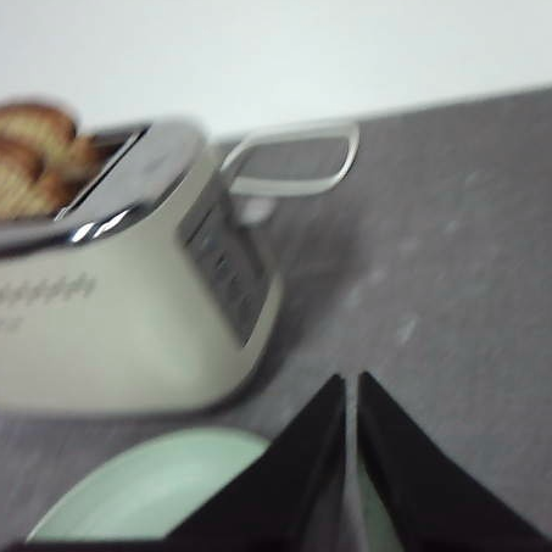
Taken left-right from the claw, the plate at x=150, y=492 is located 130 mm to the left.
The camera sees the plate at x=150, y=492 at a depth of 362 mm.
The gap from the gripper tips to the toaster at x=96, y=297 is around 249 mm.
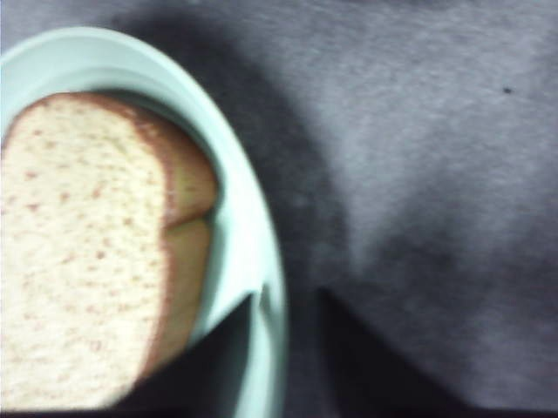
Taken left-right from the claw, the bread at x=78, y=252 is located 77 mm to the left.
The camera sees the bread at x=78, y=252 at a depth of 145 mm.
